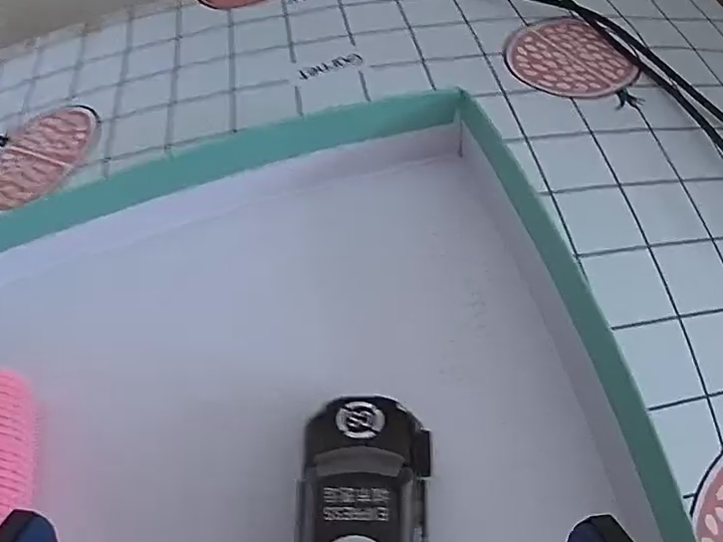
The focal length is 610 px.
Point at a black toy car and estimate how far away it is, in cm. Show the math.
Position in the image: (369, 454)
Edges: (296, 532), (425, 536)
Apparent size = sqrt((425 - 296)**2 + (536 - 532)**2) = 129 px
Actual size ~ 3.1 cm
Distance = focal length * actual size / apparent size = 610 * 3.1 / 129 = 14.7 cm
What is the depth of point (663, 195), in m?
0.203
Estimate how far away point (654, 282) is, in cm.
18.7
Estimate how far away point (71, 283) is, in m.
0.219
